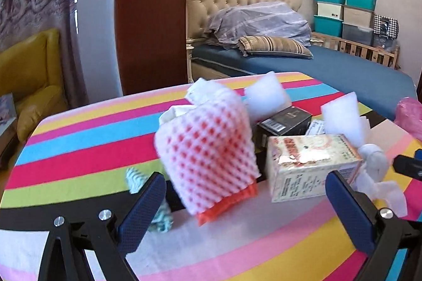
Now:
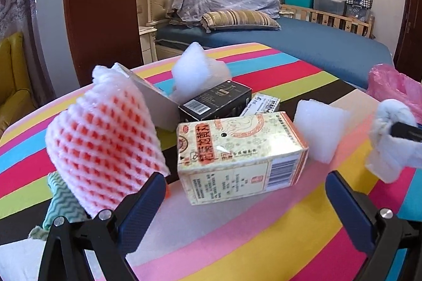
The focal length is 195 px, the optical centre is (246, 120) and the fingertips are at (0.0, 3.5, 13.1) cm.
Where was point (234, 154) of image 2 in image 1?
[316, 160]
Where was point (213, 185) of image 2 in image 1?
[297, 184]
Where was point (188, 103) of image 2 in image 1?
[265, 121]
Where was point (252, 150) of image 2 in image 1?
[328, 158]
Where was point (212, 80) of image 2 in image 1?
[282, 105]
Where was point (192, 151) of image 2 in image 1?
[287, 157]
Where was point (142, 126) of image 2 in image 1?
[247, 136]
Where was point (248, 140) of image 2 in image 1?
[324, 152]
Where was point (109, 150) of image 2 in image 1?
[218, 153]
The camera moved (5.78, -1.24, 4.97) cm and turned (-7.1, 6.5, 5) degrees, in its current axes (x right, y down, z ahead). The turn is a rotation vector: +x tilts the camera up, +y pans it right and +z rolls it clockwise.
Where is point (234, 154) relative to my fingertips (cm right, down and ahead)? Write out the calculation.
In image 1: (316, 160)
Lens distortion: too large to triangulate
Depth ≈ 13.7 cm
Right of the camera = (x - centre x) · depth / focal length = (234 - 246) · 13.7 / 195 = -0.8 cm
Down from the camera = (y - centre y) · depth / focal length = (154 - 120) · 13.7 / 195 = 2.4 cm
Offset = (right, down, depth) - fingertips = (-0.8, 2.4, 13.7) - (0.0, 3.5, 13.1) = (-0.8, -1.1, 0.6) cm
Would the fingertips close on that exact spot? maybe
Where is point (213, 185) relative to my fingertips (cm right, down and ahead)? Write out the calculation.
In image 1: (297, 184)
Lens distortion: too large to triangulate
Depth ≈ 14.0 cm
Right of the camera ≈ -2.5 cm
Down from the camera ≈ 4.9 cm
Offset = (right, down, depth) - fingertips = (-2.5, 4.9, 14.0) - (0.0, 3.5, 13.1) = (-2.5, 1.4, 0.9) cm
Would the fingertips close on that exact spot? maybe
